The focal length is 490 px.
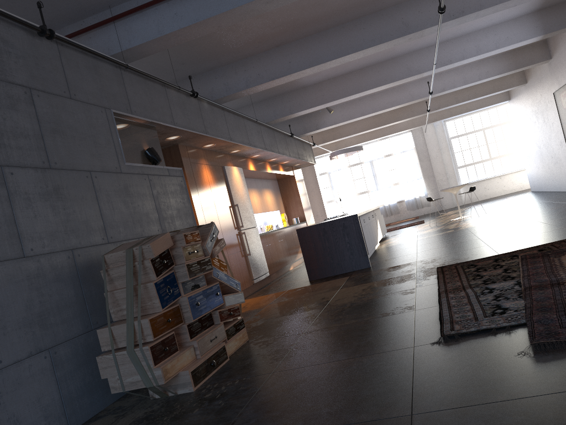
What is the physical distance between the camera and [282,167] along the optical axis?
13354 millimetres

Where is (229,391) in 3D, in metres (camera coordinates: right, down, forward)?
(-0.55, 1.24, 3.60)

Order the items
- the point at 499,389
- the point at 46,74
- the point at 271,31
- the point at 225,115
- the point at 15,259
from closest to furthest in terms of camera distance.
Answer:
the point at 499,389 < the point at 15,259 < the point at 46,74 < the point at 271,31 < the point at 225,115

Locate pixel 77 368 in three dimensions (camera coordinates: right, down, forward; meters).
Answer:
(-1.77, 1.14, 3.82)

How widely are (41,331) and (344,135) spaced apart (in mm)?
13965

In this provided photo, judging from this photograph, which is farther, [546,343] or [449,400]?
[546,343]

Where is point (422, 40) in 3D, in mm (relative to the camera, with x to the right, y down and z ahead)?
(2363, -3645, 9757)

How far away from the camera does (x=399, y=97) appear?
13327 millimetres

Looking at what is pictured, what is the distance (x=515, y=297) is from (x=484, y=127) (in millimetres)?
18681

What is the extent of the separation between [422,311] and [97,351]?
2.85 m

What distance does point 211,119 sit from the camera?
783 centimetres

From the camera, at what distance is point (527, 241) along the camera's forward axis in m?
6.92

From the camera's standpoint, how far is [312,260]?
28.8ft

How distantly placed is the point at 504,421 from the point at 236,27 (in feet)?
20.6

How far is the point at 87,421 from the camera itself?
149 inches

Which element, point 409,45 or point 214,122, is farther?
point 409,45

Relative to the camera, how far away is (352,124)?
54.2 ft

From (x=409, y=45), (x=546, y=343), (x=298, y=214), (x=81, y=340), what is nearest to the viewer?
(x=546, y=343)

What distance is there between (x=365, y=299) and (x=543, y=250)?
7.25 feet

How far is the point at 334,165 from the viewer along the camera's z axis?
22.4 m

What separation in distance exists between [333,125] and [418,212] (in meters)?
9.19

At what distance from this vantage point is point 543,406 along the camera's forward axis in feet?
7.22
